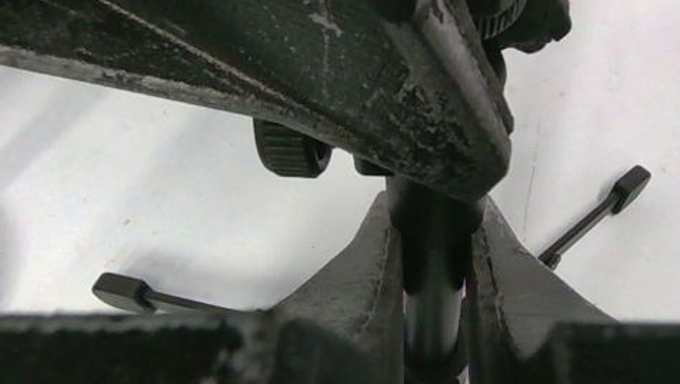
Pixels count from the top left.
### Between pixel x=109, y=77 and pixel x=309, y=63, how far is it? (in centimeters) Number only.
2.4

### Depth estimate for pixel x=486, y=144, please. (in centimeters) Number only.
7.2

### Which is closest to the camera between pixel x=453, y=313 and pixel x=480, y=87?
pixel x=480, y=87

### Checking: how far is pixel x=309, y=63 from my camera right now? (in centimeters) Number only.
7.1

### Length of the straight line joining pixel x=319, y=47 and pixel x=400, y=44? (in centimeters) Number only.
1.1

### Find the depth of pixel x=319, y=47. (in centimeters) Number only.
6.9

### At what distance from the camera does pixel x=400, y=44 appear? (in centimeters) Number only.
6.2

